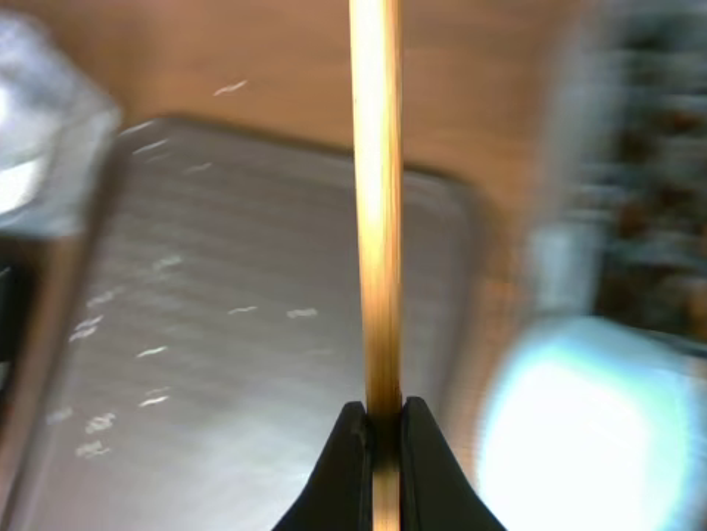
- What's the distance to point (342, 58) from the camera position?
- about 15 in
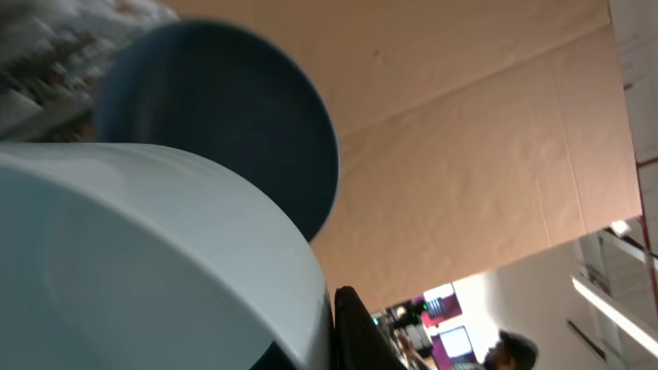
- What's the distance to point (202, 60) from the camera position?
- about 10 in
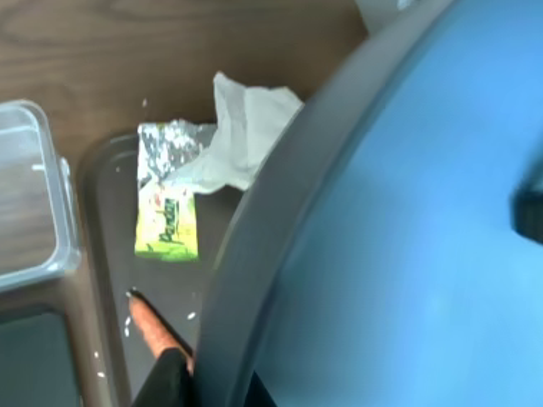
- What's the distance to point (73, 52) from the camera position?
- about 17 in
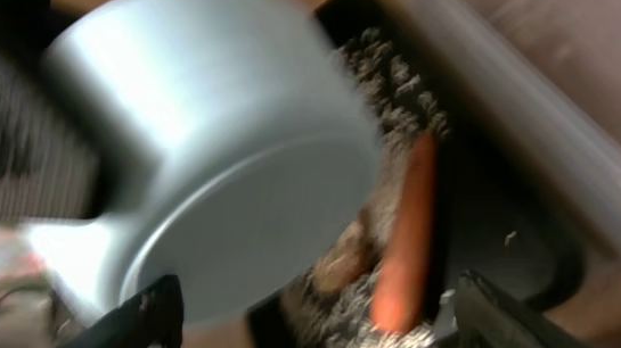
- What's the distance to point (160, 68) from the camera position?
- about 3 in
